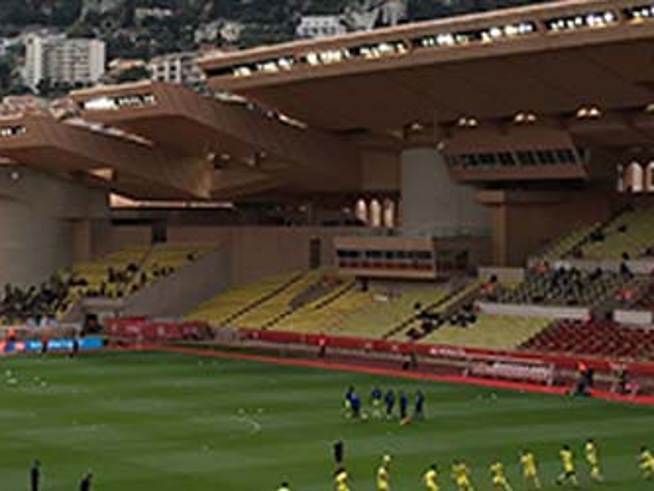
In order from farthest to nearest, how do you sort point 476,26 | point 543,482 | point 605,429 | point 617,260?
point 617,260 → point 476,26 → point 605,429 → point 543,482

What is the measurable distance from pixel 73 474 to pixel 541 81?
105 feet

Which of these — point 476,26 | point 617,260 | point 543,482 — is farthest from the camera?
point 617,260

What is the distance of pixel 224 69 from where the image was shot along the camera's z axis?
77.3 m

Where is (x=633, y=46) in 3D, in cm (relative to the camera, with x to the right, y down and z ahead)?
(956, -623, 6105)

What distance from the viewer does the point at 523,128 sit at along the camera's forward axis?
253 feet

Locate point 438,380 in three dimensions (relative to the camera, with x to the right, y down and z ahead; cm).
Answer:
(373, 449, 6496)

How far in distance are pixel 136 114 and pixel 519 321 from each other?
17.5m

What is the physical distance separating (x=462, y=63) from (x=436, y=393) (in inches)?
517

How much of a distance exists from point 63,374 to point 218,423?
16.7 m

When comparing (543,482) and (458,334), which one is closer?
(543,482)

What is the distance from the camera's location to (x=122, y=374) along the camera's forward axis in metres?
66.5

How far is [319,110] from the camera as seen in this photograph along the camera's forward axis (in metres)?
78.8

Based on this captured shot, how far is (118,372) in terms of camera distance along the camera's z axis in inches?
2650

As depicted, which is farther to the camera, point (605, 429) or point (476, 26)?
point (476, 26)

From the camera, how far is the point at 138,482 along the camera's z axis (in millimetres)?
39467

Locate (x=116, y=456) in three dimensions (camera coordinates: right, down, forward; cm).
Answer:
(-474, 476, 4359)

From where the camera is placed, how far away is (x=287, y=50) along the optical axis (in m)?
73.4

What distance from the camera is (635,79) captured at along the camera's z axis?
213ft

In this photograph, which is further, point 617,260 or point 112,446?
point 617,260

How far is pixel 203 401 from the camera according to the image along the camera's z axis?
56741 mm

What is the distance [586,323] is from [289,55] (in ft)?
49.2

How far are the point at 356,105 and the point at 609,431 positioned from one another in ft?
96.0
